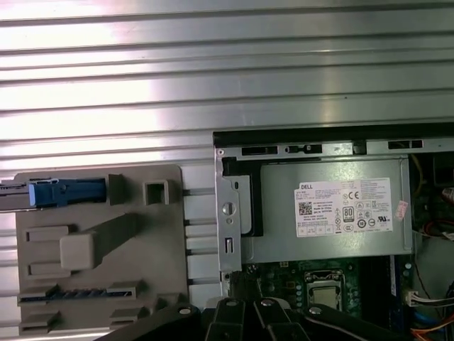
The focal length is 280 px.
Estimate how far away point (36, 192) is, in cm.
20.9
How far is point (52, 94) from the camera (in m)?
0.371
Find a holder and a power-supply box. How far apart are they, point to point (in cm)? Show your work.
Holder: at (99, 242), depth ~ 24.2 cm
Power-supply box: at (325, 212), depth ~ 21.9 cm
Gap across the image ~ 19.0 cm
Depth gap = 24.2 - 21.9 = 2.3 cm
Straight-line distance = sqrt(gap across the image**2 + depth gap**2) = sqrt(19.0**2 + 2.3**2) = 19.1 cm
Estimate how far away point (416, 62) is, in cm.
38.2
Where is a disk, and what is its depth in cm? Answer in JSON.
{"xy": [67, 192], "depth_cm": 25.0}
